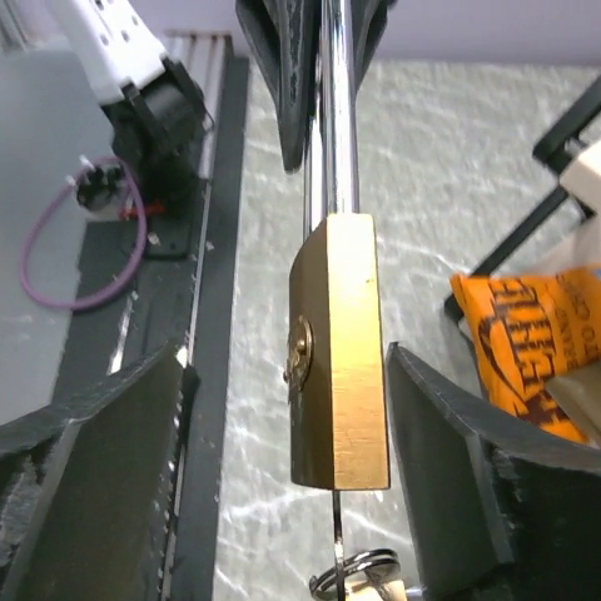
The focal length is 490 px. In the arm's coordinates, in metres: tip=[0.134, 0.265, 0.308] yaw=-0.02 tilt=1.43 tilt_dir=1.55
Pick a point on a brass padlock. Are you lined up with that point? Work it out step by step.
Brass padlock: pixel (342, 351)
Going straight down, the gripper lands at: (280, 359)
Offset right in the image ≈ 0.012 m
Offset up in the image ≈ -0.026 m
Image right, in the arm's axes = (cos(yaw), sin(yaw)) = (cos(-0.02), sin(-0.02)) = (1.000, -0.020)
Image up, in the arm's axes = (-sin(yaw), cos(yaw)) = (0.020, 1.000)
Move = offset right × image right + offset up × image up = 0.012 × (1.000, -0.020) + (-0.026) × (0.020, 1.000) = (0.011, -0.026) m
New position = tip + move = (0.134, 0.265) + (0.011, -0.026) = (0.145, 0.239) m
Distance to move = √(0.011² + (-0.026)²) = 0.028 m
Lined up (within 0.02 m)? 0.028 ≥ 0.02, so no
